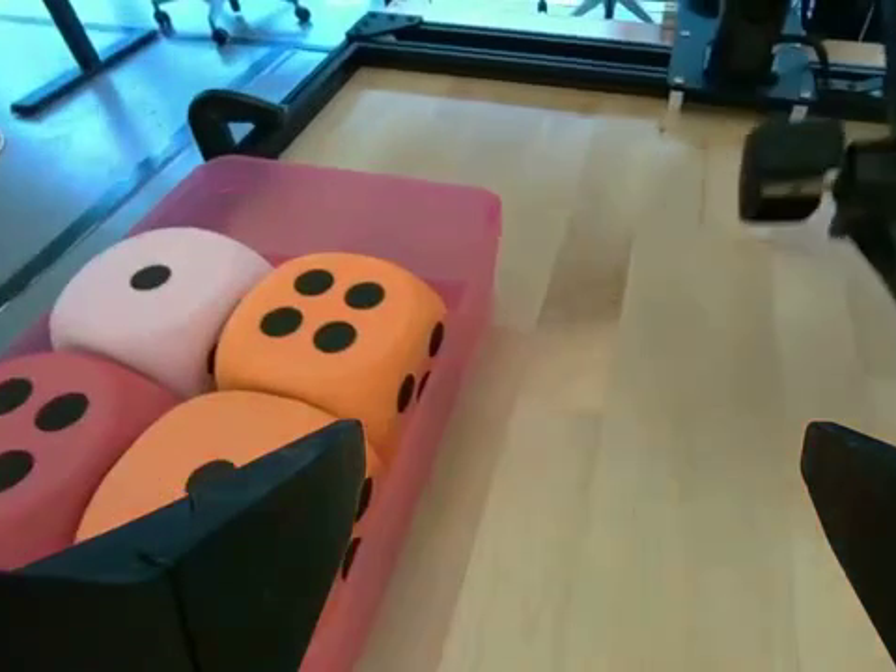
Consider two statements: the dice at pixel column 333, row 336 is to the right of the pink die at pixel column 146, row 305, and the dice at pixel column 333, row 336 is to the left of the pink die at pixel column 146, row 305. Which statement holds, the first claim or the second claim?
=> the first claim
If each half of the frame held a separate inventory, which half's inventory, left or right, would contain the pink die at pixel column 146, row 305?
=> left
